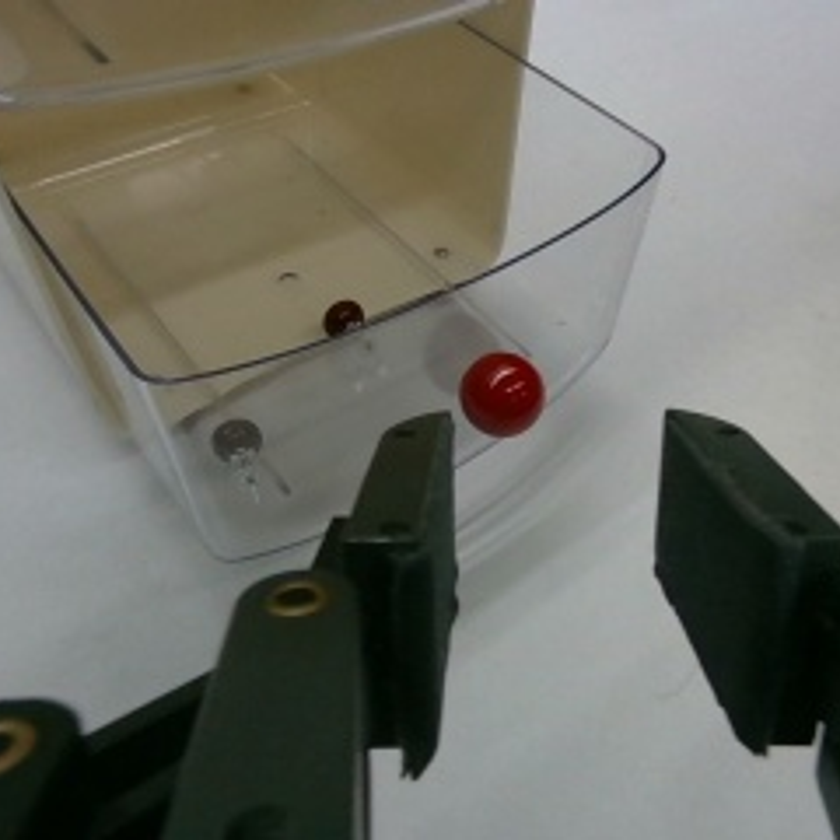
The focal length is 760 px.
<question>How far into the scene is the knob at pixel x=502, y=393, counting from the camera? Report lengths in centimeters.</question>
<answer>Around 15.1 cm.</answer>
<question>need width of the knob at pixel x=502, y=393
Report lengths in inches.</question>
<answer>Around 0.7 in.</answer>
